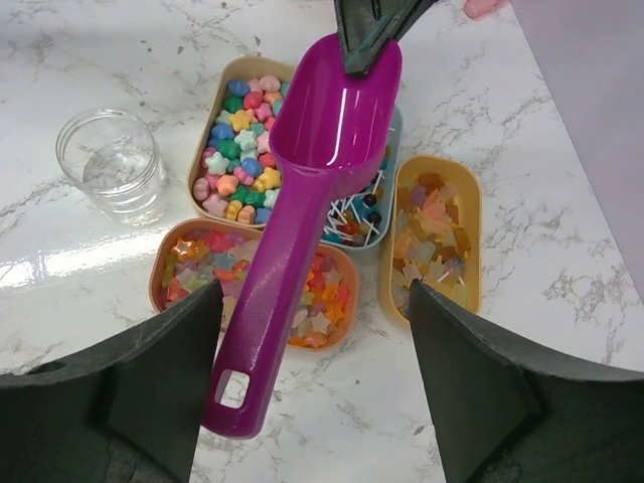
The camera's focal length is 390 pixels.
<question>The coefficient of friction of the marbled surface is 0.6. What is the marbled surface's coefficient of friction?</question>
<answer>The marbled surface's coefficient of friction is 0.6.</answer>
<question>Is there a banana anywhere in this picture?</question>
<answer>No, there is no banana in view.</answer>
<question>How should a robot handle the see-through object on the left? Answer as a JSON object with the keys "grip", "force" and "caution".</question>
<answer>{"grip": "hold it by opposite sides of its round wall", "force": "gentle", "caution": "it may be breakable and its clear edges are hard to see, so approach slowly and keep it upright"}</answer>
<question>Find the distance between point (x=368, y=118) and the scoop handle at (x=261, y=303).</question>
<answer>About 13.1cm.</answer>
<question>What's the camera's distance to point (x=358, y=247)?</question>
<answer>About 41.4cm.</answer>
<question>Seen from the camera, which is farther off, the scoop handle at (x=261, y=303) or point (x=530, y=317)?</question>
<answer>Point (x=530, y=317).</answer>
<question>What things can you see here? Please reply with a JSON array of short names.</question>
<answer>["purple scoop", "clear round container", "tray of colourful beads", "tray of small pieces with thin sticks or pins", "tray of translucent red and orange pieces", "tray of translucent amber pieces", "black gripper fingers", "white marbled surface"]</answer>
